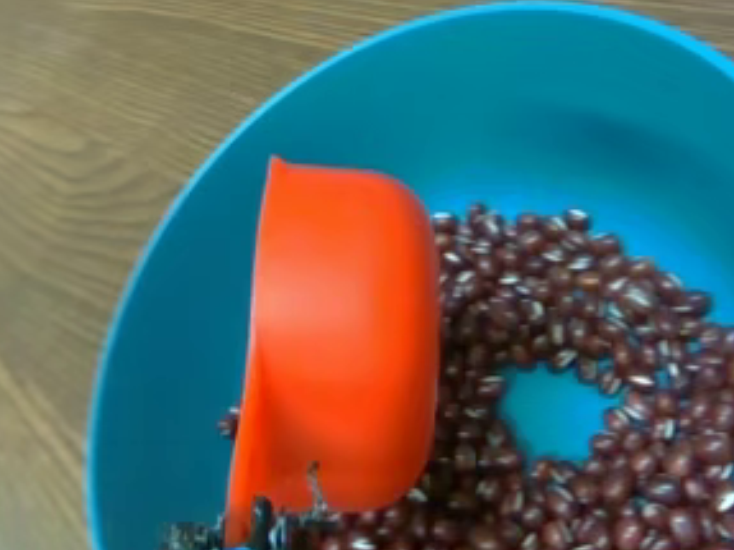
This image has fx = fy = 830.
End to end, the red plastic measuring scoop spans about five centimetres.
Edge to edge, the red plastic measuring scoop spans three centimetres.
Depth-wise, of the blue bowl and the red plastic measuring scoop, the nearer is the red plastic measuring scoop.
